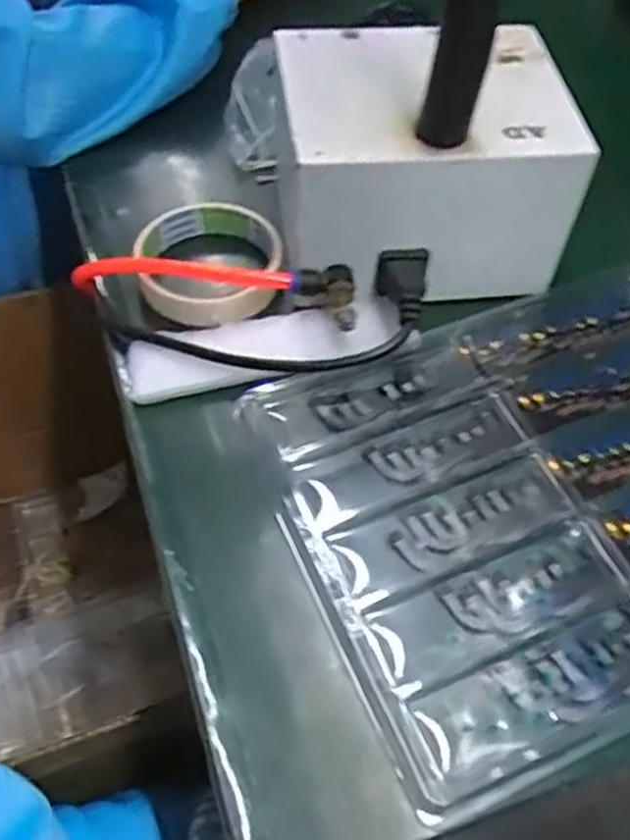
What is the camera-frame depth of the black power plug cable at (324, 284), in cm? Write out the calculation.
Opposite edges: (74, 282), (426, 272)
Actual span parallel to the image plane: about 19.0 cm
Apparent span = sqrt((426 - 74)^2 + (282 - 272)^2) = 352 px
Focal length: about 770 px
Distance = focal length * actual span / apparent span = 770 * 19.0 / 352 = 41.6 cm
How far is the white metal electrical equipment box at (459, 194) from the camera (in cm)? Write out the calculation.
Opposite edges: (277, 157), (599, 157)
Actual span parallel to the image plane: about 18.7 cm
Apparent span = 599 - 277 = 322 px
Distance = focal length * actual span / apparent span = 770 * 18.7 / 322 = 44.7 cm
